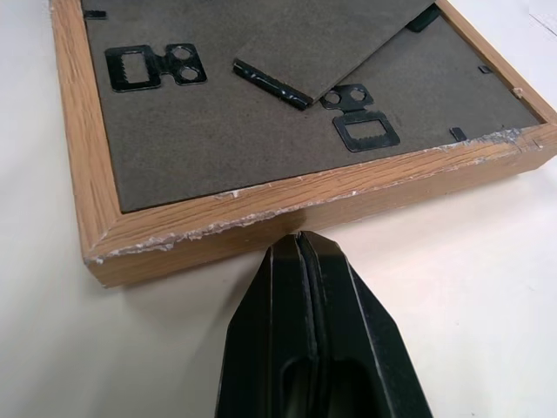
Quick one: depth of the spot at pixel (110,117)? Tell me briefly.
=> Seen from the camera, the spot at pixel (110,117) lies at a depth of 9.1 cm.
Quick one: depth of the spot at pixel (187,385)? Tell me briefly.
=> Seen from the camera, the spot at pixel (187,385) lies at a depth of 8.4 cm.
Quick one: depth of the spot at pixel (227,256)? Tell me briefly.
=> Seen from the camera, the spot at pixel (227,256) lies at a depth of 10.1 cm.
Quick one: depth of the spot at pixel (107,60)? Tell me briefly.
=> Seen from the camera, the spot at pixel (107,60) lies at a depth of 10.3 cm.
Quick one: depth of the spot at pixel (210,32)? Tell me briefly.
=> Seen from the camera, the spot at pixel (210,32) lies at a depth of 12.1 cm.
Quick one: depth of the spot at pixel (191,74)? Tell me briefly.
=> Seen from the camera, the spot at pixel (191,74) lies at a depth of 10.8 cm.
